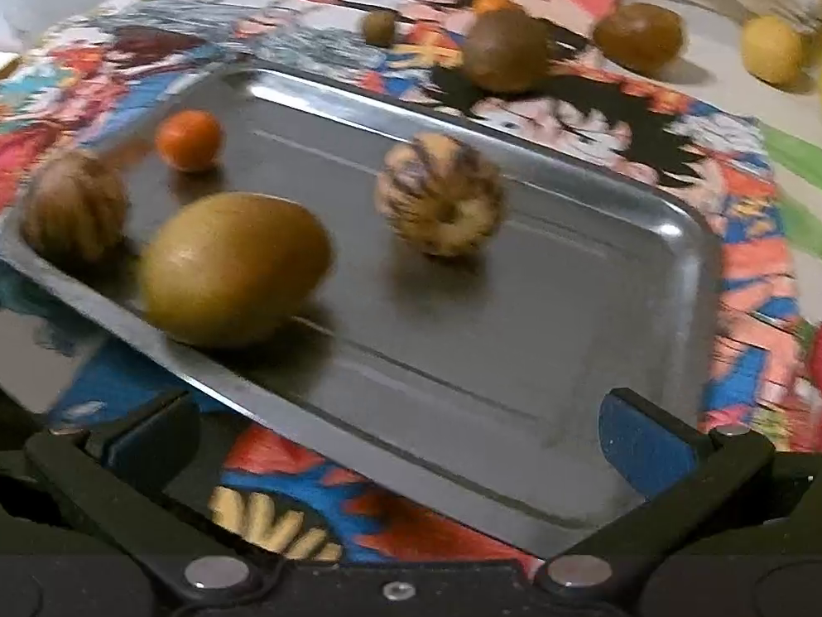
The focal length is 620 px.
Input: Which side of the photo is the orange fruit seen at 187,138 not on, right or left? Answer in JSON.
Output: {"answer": "right"}
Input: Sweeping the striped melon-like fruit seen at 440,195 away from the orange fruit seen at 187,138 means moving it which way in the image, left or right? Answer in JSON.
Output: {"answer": "right"}
